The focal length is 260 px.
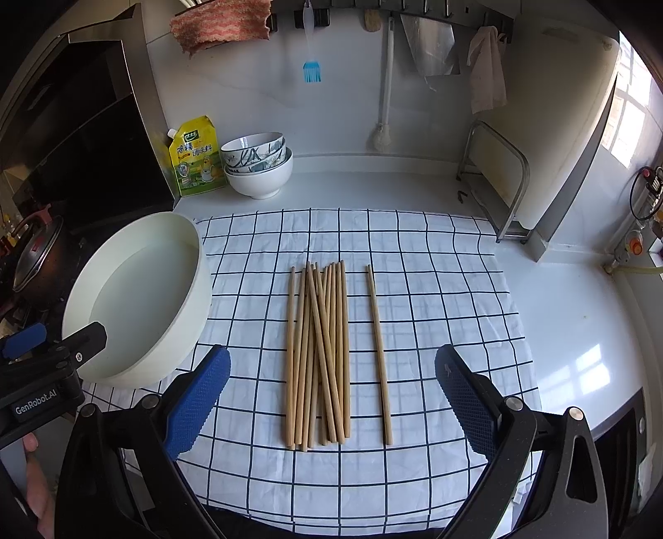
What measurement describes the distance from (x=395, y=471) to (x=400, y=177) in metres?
0.529

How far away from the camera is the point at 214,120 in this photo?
16.25 inches

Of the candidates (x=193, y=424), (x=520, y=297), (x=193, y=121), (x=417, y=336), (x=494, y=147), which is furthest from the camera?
(x=193, y=121)

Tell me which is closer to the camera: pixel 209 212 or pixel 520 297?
pixel 520 297

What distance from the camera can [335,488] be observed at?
7.63 inches

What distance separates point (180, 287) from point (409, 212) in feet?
1.207

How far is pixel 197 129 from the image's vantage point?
42.0cm

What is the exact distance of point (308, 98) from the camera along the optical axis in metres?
0.397

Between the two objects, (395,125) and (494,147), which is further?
(395,125)

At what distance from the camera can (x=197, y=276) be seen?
0.258 metres

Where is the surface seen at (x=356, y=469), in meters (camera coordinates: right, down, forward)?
(0.024, 0.188, 0.207)

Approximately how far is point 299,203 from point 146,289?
1.018 feet

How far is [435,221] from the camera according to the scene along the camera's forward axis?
0.377 metres

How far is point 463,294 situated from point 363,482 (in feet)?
0.890

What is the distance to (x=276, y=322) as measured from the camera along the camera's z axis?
0.310 m

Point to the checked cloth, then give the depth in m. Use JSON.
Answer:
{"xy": [414, 256], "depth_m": 0.370}

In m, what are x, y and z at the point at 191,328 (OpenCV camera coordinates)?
(-0.164, 0.053, 0.260)

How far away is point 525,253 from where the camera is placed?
37.5 cm
